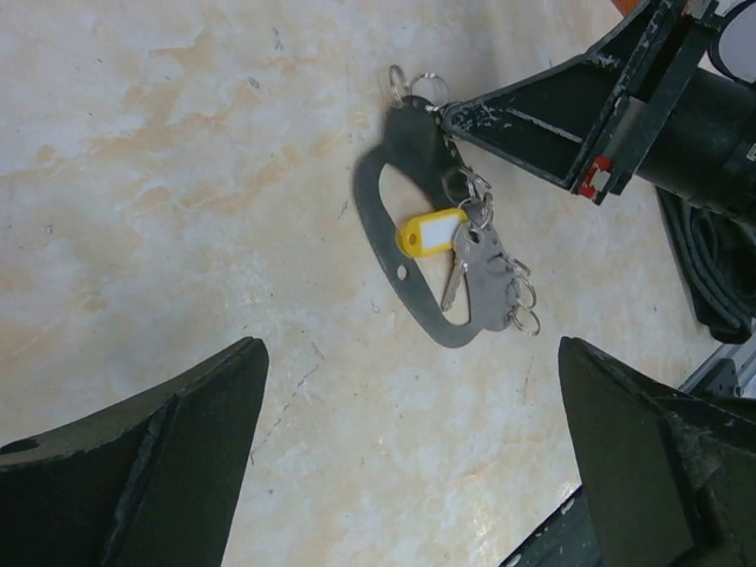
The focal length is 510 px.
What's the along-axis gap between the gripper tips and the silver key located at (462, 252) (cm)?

12.5 centimetres

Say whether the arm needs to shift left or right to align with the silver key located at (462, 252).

right

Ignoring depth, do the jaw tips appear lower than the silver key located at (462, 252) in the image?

yes

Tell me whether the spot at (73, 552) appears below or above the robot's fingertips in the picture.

below

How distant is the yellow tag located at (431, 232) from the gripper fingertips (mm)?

140 millimetres

